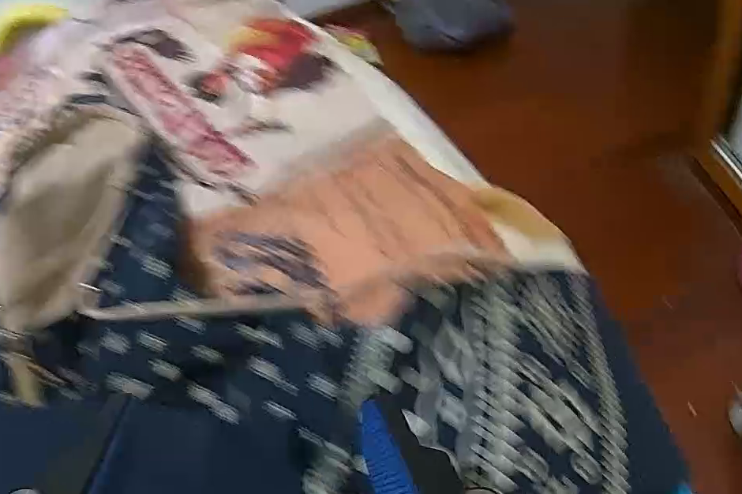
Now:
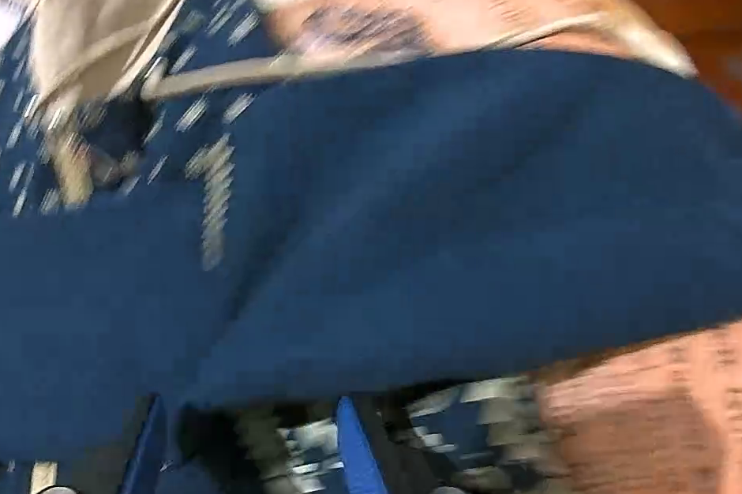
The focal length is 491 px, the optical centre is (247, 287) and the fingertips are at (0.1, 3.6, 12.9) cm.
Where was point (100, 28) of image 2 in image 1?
[47, 237]
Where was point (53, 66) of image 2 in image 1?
[8, 282]
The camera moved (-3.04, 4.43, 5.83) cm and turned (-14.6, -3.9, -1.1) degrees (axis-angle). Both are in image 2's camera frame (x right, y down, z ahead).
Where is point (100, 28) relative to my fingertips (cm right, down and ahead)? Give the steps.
In image 1: (47, 237)
Lens distortion: too large to triangulate
Depth by eye ≈ 27.2 cm
Right of the camera ≈ -9.4 cm
Down from the camera ≈ -16.6 cm
From the fingertips = (right, down, depth) - fingertips = (-9.4, -16.6, 27.2) - (0.1, 3.6, 12.9) = (-9.5, -20.2, 14.3) cm
Would the fingertips close on that exact spot? no
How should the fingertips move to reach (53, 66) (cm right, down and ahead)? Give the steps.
In image 1: (8, 282)
Lens distortion: too large to triangulate
Depth by eye ≈ 26.2 cm
Right of the camera ≈ -11.9 cm
Down from the camera ≈ -13.6 cm
From the fingertips = (right, down, depth) - fingertips = (-11.9, -13.6, 26.2) - (0.1, 3.6, 12.9) = (-12.0, -17.2, 13.3) cm
Would the fingertips close on that exact spot? no
